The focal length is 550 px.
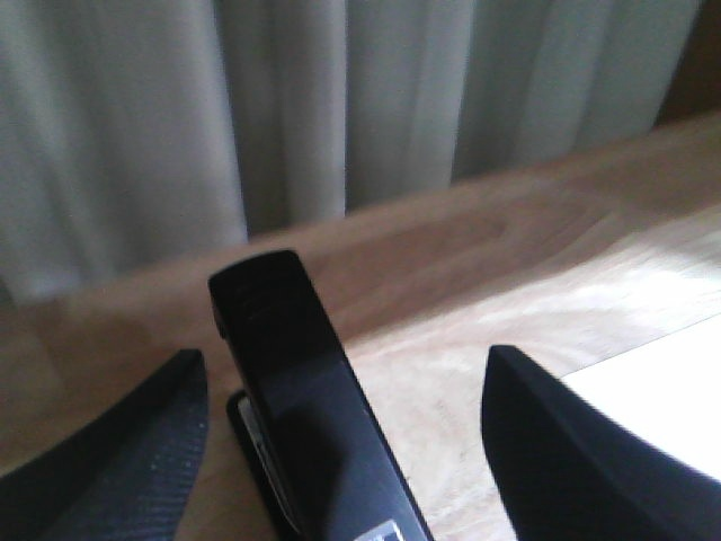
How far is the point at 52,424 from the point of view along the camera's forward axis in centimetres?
23.8

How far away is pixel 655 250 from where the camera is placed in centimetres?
32.5

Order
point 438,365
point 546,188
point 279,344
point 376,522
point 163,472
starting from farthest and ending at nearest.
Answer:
point 546,188 > point 438,365 > point 279,344 > point 376,522 > point 163,472

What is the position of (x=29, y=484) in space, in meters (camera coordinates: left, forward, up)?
(0.038, 0.067, -0.028)

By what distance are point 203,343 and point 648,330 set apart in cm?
22.1

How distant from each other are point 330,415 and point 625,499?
12.1 centimetres

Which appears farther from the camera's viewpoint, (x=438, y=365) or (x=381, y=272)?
(x=381, y=272)

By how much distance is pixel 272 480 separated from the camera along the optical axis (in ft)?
0.731

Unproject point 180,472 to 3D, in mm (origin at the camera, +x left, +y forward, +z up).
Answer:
(28, 93, -37)

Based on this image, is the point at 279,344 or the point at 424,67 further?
the point at 424,67

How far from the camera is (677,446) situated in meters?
0.237

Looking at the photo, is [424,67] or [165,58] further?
[424,67]

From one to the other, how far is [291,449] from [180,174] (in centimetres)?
25.4

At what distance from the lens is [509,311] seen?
0.287 meters

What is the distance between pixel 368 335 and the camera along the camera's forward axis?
0.900 feet

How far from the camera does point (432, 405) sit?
0.809 ft

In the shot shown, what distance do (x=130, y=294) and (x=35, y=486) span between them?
241 mm

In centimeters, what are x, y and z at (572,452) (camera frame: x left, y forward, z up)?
(-3.1, 7.7, -2.8)

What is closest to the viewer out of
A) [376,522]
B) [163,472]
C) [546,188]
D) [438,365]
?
[163,472]

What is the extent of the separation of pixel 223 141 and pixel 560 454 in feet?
1.073

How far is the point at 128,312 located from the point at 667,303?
0.918ft

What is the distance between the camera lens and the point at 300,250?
0.322 metres

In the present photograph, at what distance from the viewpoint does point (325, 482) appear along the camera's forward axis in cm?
16.0
